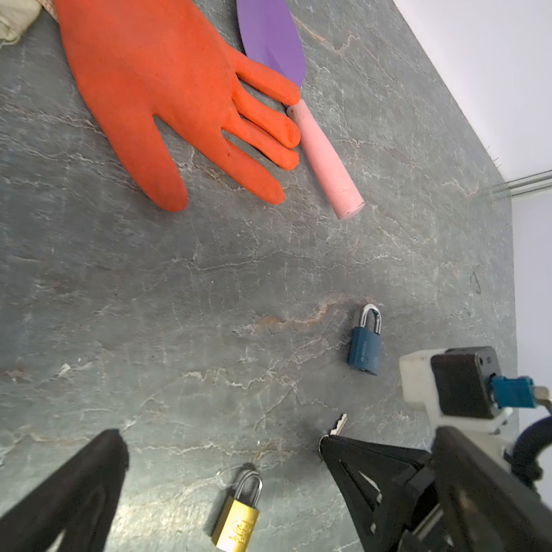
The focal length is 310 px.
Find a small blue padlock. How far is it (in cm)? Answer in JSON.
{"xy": [365, 349], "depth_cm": 29.0}
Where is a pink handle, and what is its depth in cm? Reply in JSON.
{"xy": [335, 181], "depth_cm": 26.2}
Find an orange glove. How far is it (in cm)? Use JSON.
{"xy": [151, 60], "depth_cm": 17.7}
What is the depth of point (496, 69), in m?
0.537
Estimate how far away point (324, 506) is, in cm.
25.6
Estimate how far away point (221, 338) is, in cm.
21.3
